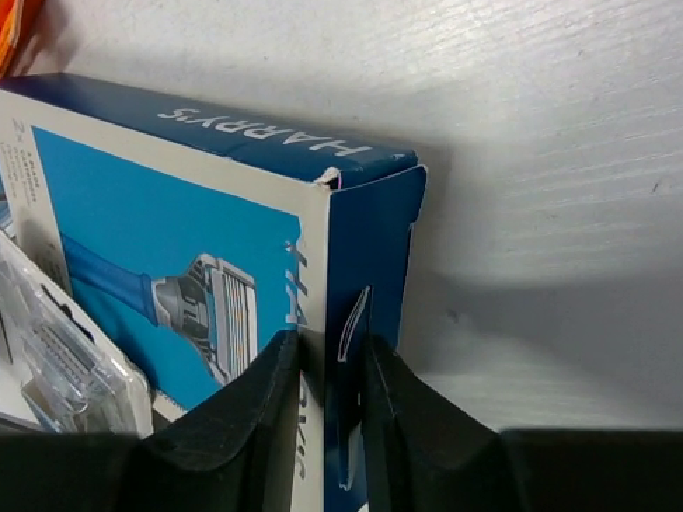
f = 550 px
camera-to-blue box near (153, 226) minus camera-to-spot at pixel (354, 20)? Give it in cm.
2.6 centimetres.

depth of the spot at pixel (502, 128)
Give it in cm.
13.1 centimetres.

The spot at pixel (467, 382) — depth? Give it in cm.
16.3 centimetres.

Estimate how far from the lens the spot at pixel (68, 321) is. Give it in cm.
22.3 centimetres.

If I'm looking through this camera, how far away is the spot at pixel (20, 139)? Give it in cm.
21.2 centimetres.

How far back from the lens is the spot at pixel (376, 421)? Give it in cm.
8.4 centimetres.

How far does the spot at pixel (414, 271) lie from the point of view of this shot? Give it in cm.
16.1 centimetres.

